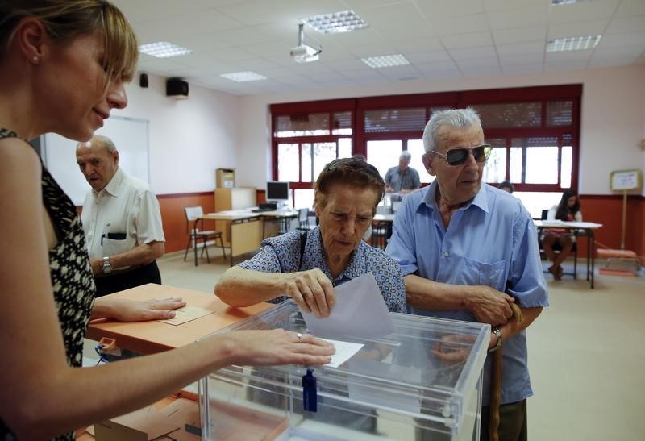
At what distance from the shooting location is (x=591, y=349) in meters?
3.71

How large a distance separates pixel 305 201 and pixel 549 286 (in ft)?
18.1

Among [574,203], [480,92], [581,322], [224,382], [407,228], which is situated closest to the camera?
[224,382]

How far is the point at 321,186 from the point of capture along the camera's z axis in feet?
4.64

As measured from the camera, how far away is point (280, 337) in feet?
2.36

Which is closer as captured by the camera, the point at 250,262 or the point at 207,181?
the point at 250,262

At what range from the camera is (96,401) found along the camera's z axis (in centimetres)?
55

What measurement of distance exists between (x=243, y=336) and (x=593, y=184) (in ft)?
28.0

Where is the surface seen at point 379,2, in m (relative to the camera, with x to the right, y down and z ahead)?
(0.61, -2.33, 4.65)

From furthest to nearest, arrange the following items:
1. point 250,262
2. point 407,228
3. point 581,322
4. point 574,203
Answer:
point 574,203
point 581,322
point 407,228
point 250,262

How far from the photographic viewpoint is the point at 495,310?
137cm

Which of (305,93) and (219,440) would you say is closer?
(219,440)

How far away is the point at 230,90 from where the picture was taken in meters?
9.46

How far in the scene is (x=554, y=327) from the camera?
4.27 meters

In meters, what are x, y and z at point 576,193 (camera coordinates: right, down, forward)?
(4.52, -0.47, 7.73)

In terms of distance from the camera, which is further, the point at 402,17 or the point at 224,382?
the point at 402,17

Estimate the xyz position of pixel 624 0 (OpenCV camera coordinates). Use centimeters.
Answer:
(312, -228, 450)

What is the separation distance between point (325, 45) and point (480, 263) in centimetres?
543

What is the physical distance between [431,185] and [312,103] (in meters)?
8.21

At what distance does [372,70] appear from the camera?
7684 mm

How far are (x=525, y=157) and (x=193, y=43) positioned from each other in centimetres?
597

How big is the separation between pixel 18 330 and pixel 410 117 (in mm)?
8826

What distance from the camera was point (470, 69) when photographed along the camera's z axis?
7.56 metres
